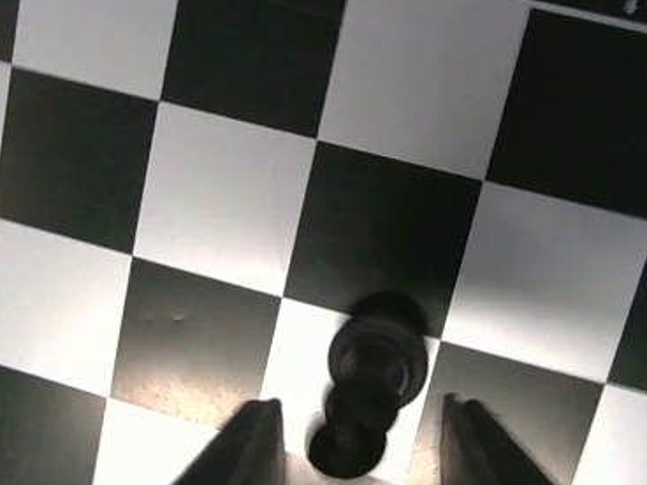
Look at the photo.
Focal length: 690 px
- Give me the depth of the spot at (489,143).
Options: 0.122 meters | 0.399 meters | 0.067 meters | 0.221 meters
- 0.122 meters
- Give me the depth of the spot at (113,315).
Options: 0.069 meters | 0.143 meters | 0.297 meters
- 0.143 meters
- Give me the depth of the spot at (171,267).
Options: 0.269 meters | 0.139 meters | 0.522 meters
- 0.139 meters
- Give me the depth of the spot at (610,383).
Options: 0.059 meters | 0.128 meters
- 0.128 meters
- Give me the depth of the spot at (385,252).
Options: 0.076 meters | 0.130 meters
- 0.130 meters
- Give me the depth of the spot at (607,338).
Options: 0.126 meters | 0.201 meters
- 0.126 meters
